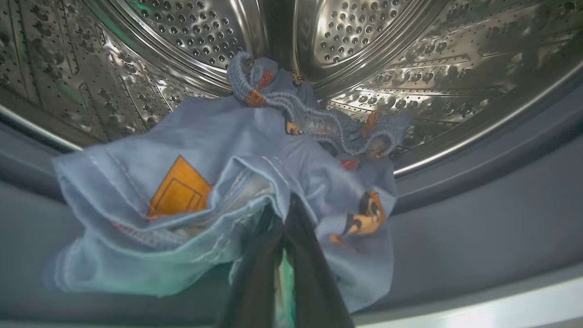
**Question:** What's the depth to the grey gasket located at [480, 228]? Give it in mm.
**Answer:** Close to 113 mm.

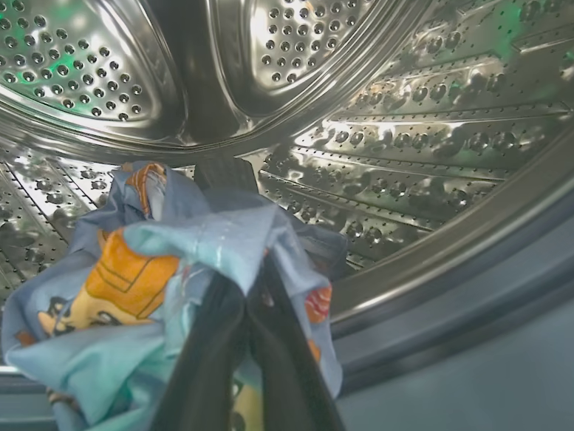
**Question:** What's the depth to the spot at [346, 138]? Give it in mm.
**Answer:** Close to 352 mm.

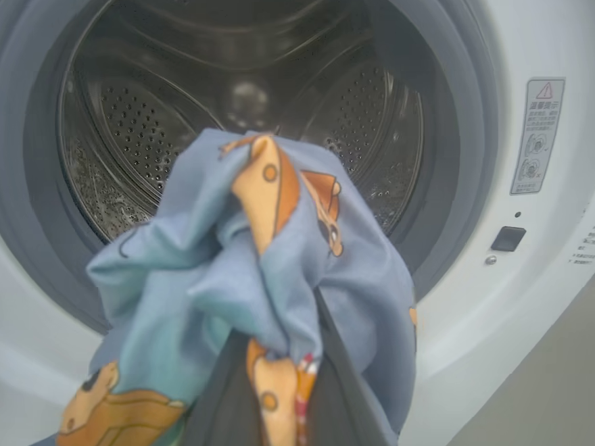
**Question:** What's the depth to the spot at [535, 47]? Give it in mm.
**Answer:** Close to 189 mm.

